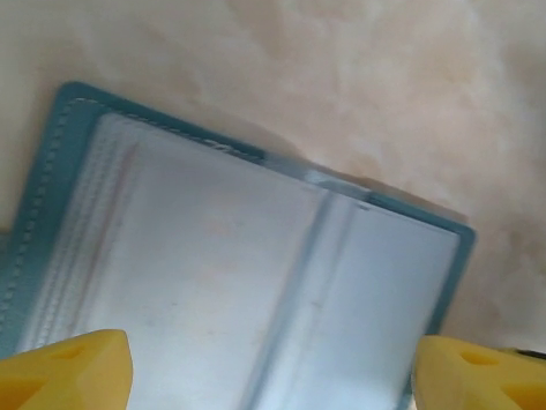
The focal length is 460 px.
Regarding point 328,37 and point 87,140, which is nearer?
point 87,140

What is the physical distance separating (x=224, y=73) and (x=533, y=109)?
0.139m

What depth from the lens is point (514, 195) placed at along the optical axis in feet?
0.648

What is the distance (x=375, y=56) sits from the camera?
0.148 m

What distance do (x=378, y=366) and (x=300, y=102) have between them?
108mm

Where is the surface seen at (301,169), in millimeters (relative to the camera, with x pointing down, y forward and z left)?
(-12, 145, -9)

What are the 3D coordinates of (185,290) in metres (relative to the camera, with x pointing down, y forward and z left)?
(0.025, 0.136, 0.026)

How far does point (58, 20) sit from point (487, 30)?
0.147 m

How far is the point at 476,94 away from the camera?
6.80 inches

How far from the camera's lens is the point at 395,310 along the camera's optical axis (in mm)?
176

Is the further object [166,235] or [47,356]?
[166,235]

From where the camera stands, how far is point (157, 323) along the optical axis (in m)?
0.134

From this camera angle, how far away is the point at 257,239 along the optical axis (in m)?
0.144

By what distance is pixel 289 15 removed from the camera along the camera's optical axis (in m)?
0.131

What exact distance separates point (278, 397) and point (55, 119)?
0.383 feet

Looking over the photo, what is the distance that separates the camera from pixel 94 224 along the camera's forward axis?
12.0 cm

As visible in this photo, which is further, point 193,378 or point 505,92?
point 505,92

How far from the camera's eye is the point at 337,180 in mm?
153

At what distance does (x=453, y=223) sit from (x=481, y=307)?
0.162ft

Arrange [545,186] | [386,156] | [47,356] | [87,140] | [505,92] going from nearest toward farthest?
[47,356] → [87,140] → [386,156] → [505,92] → [545,186]

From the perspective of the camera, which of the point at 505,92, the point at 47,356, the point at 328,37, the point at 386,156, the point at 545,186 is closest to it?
the point at 47,356

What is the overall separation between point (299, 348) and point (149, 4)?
0.119 meters

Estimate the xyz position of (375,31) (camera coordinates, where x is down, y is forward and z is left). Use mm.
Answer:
(-56, 146, -33)
